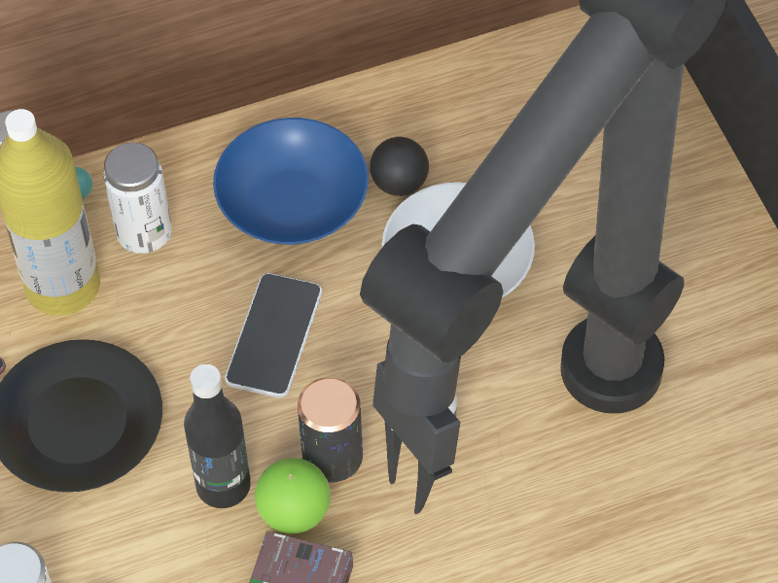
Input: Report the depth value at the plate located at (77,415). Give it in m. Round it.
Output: As far as I can tell, the plate located at (77,415) is 2.4 m from the camera.
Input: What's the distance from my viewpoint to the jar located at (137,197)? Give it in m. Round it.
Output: The z-distance from the camera to the jar located at (137,197) is 2.4 m.
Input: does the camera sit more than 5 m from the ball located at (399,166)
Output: nope
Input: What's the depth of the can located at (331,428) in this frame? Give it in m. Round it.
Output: The can located at (331,428) lies at roughly 2.2 m from the camera.
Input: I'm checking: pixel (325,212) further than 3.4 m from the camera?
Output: nope
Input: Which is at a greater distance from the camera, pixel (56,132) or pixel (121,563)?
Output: Of pixel (56,132) and pixel (121,563), the one with the larger depth is pixel (56,132).
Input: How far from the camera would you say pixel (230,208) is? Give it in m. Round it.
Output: In camera coordinates, pixel (230,208) has a depth of 2.5 m.
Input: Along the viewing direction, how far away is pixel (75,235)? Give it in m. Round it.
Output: Looking through the camera, pixel (75,235) is about 2.4 m away.
